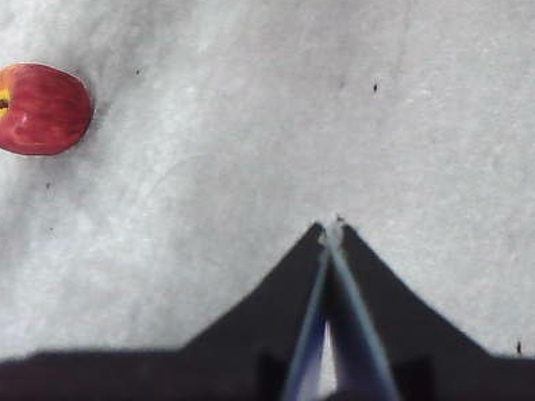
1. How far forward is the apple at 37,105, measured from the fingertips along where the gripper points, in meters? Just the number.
0.312
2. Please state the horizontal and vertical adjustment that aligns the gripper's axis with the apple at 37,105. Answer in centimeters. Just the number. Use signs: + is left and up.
(22.2, -8.3)
